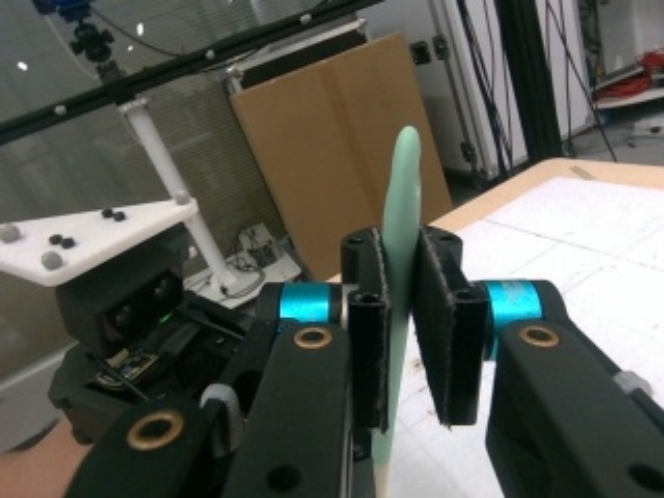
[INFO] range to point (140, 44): 8.2 ft
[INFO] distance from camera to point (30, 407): 7.4 ft
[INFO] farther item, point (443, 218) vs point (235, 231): point (235, 231)
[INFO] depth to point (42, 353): 8.6 ft
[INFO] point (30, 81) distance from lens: 7.6 ft
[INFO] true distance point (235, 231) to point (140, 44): 3.8 ft
